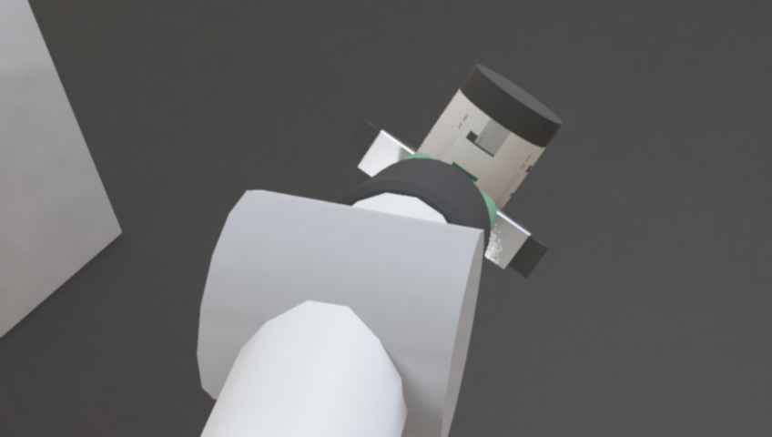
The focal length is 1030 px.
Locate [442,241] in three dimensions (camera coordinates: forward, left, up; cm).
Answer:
(29.3, -1.6, -0.7)

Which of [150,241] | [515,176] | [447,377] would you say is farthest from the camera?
[150,241]

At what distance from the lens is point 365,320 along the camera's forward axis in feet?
0.921

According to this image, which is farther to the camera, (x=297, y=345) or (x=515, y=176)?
(x=515, y=176)

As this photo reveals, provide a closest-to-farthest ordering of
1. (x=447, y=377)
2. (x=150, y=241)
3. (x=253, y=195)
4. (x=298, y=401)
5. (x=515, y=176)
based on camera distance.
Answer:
(x=298, y=401)
(x=447, y=377)
(x=253, y=195)
(x=515, y=176)
(x=150, y=241)

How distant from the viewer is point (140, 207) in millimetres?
1688

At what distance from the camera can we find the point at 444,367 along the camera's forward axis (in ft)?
0.909

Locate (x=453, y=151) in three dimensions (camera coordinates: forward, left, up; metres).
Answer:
(0.521, -0.034, 0.034)

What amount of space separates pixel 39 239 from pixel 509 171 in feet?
3.719

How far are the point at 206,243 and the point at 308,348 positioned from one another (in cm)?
139.7

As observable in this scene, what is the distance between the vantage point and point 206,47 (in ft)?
6.235

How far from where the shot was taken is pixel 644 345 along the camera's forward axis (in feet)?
4.963

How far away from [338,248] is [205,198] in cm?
143.5

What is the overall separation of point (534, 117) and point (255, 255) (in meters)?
0.255

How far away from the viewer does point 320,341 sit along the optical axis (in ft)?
0.892

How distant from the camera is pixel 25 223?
1.459 metres

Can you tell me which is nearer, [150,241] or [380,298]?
[380,298]

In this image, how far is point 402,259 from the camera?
28.7 cm

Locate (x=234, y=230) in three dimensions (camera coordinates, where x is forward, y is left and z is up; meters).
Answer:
(0.294, 0.043, -0.004)

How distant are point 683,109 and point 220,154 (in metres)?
0.800

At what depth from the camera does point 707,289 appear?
61.68 inches

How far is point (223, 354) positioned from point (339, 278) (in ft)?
0.131

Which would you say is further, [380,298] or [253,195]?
[253,195]
